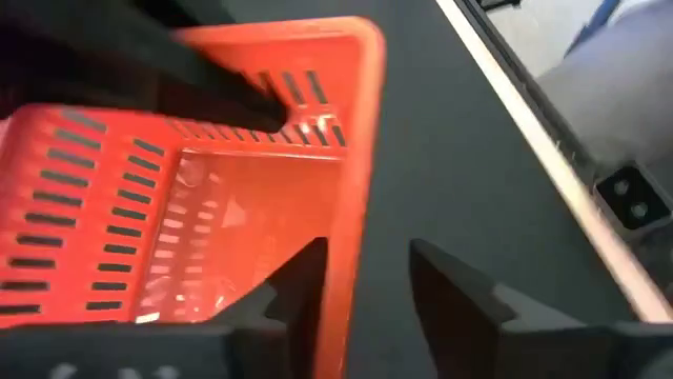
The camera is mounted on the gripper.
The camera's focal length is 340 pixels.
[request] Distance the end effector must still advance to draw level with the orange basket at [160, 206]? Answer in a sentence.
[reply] The orange basket is 0.057 m ahead.
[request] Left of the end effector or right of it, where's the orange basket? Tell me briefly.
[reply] Left, I think.
